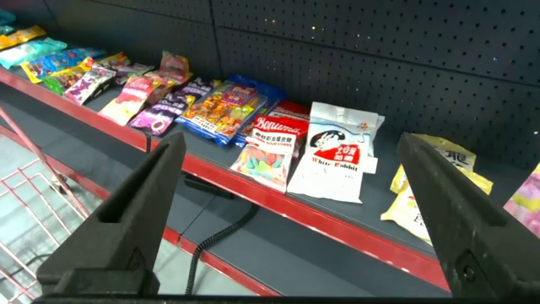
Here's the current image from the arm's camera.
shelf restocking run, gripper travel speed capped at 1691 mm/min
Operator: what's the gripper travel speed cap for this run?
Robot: 1691 mm/min
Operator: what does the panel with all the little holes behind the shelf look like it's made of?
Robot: dark painted metal
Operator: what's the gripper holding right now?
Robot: nothing, its fingers are open and empty.
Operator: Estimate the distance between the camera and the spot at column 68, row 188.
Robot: 1058 mm.
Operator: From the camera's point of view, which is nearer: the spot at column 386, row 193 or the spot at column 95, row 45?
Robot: The spot at column 386, row 193.
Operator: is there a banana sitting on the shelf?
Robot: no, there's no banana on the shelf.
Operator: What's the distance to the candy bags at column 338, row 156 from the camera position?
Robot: 539 mm.
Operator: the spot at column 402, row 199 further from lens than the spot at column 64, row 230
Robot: No.
